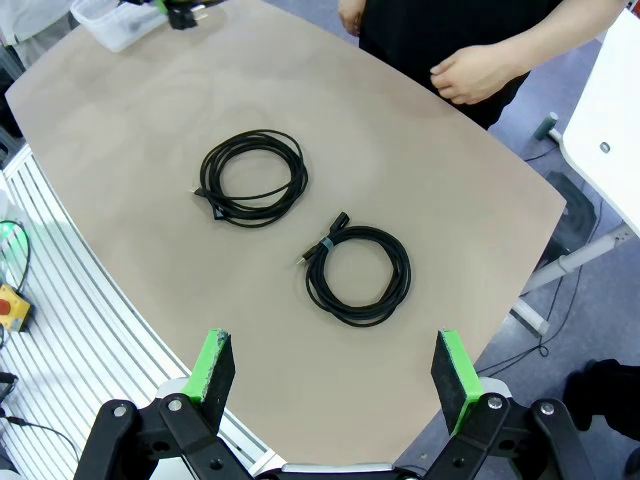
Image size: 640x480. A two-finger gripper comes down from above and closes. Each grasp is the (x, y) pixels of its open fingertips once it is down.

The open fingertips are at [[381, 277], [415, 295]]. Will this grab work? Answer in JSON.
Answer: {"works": true}

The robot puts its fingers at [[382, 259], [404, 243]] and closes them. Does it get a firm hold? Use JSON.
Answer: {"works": true}

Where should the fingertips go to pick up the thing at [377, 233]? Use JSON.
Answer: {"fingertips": [[296, 250], [333, 264]]}

